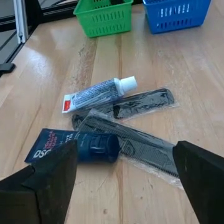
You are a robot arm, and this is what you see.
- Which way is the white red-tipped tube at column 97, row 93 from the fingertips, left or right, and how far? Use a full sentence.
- The left/right displacement of the white red-tipped tube at column 97, row 93 relative to the tool tip is 19 mm to the left.
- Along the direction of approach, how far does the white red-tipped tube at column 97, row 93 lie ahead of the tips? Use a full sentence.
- Counting only the direction the gripper points, the white red-tipped tube at column 97, row 93 is ahead of the jaw tips by 148 mm.
